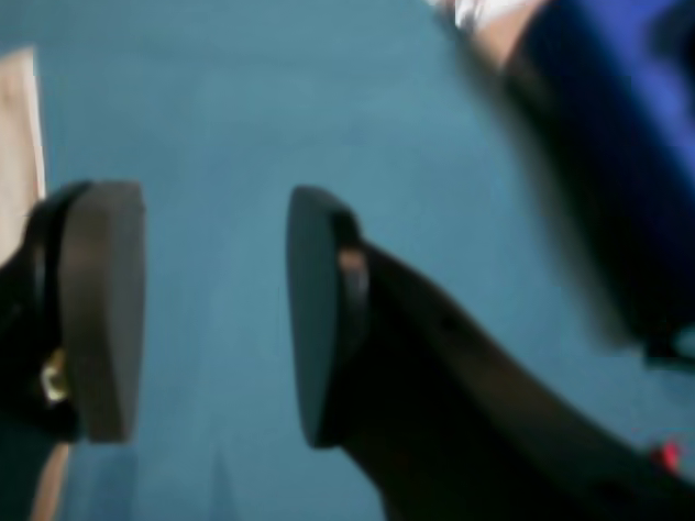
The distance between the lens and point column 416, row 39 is 23 cm.
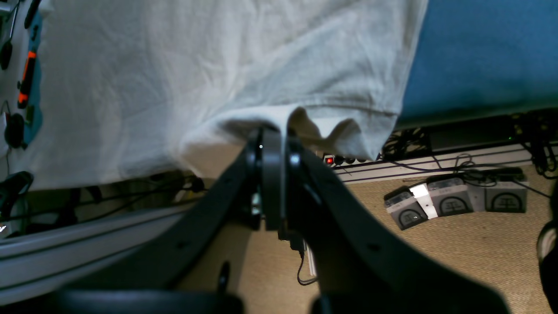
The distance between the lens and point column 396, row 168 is 82 cm.
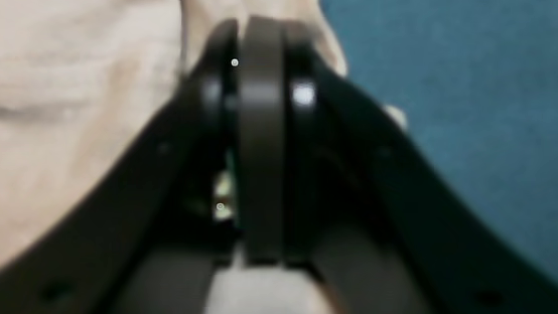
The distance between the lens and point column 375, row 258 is 8 cm.
